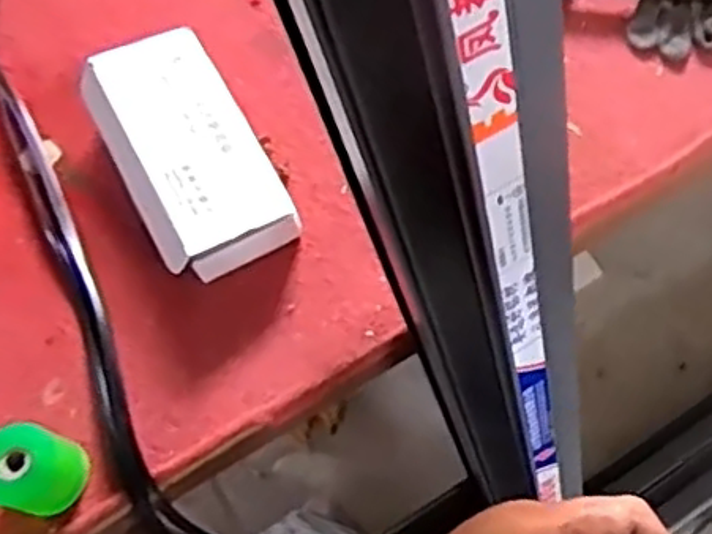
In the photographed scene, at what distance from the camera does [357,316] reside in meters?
0.750

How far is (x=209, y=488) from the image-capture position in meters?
1.470

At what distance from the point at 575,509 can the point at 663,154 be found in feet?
1.844

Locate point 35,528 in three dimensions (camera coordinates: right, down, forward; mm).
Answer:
(-232, 197, 726)

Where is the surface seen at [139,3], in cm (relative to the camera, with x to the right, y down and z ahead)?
(-21.1, -26.7, 98.5)

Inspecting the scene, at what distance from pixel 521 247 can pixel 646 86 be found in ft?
1.467

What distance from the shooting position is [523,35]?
0.326 meters

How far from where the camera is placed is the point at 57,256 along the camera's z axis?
0.822 m

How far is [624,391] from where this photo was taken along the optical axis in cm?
152.0

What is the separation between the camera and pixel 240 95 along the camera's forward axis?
869 mm

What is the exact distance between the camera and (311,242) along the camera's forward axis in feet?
2.600

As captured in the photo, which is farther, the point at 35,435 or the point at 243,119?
the point at 243,119

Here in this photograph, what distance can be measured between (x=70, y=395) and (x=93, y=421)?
0.035m

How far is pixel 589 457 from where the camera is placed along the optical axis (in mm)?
1564

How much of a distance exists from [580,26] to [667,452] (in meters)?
0.795

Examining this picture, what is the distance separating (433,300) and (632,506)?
29.2cm

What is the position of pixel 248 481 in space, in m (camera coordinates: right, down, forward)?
(-0.161, 0.344, 1.486)

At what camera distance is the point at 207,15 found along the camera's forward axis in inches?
39.36

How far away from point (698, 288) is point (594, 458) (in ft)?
1.341

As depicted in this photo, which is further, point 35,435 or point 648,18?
point 648,18
